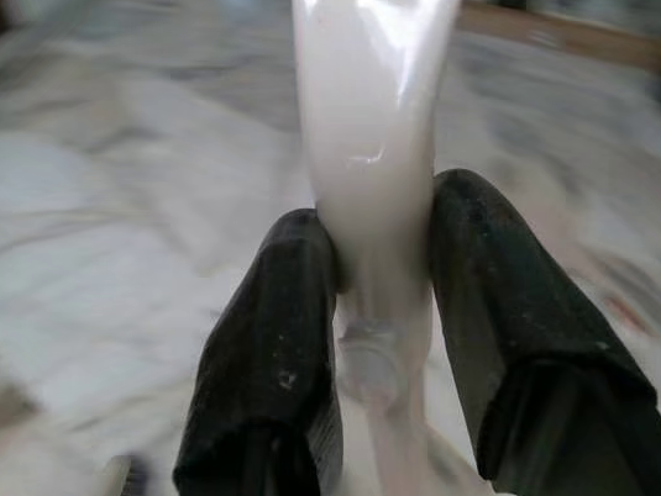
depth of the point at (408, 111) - 7.4 centimeters
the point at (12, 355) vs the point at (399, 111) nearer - the point at (399, 111)
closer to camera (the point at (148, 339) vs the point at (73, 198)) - the point at (148, 339)
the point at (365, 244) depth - 8.6 centimeters
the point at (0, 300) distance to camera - 87.8 centimeters
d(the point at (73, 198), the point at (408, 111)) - 110.6 centimeters
